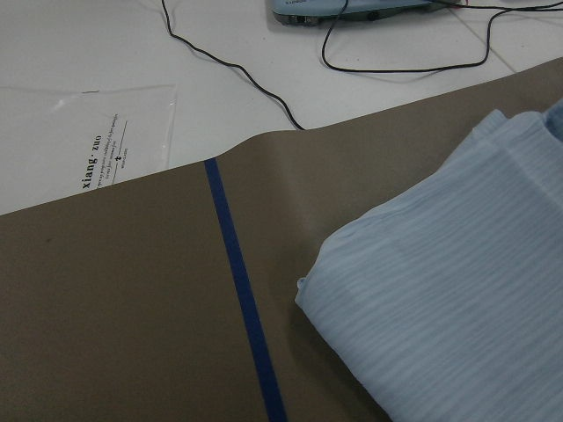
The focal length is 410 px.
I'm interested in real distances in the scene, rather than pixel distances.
| straight-line distance pixel (216,94) to pixel (244,187) | 27.8 centimetres |
| pixel (216,94) distance from viewpoint | 55.7 centimetres |
| pixel (296,163) depth value | 33.4 centimetres |
| closer to viewer pixel (239,88) vs pixel (376,240) | pixel (376,240) |
| distance pixel (33,270) to pixel (296,163) | 21.4 centimetres |
